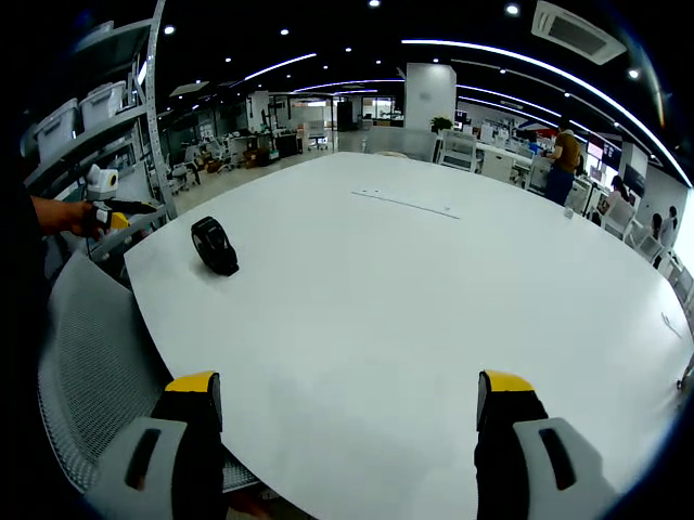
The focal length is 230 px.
- Depth estimate for pixel column 253, row 330, please. I need it in cm. Tell me briefly.
- The depth of pixel column 253, row 330 is 25.7 cm.
- What's the range from the camera to pixel column 396, row 387 in cm? Use a full sentence.
- Judging by eye, pixel column 396, row 387 is 20.2 cm from the camera.
- Pixel column 253, row 330 from pixel column 372, row 132, distance in cm? Use a full sentence.
- Pixel column 372, row 132 lies at a distance from pixel column 253, row 330 of about 138.2 cm.
- How far does pixel column 185, row 226 sit from pixel column 516, row 173 in cm? Use a full sentence.
- Taking depth into account, pixel column 516, row 173 and pixel column 185, row 226 are 344.3 cm apart.
- Taking 200 cm as the threshold, is pixel column 372, row 132 beyond it from the camera?
- No.
- camera to pixel column 516, row 173 distance pls
I need it in cm. Use a full sentence.
- The z-distance from the camera to pixel column 516, row 173 is 230.4 cm.
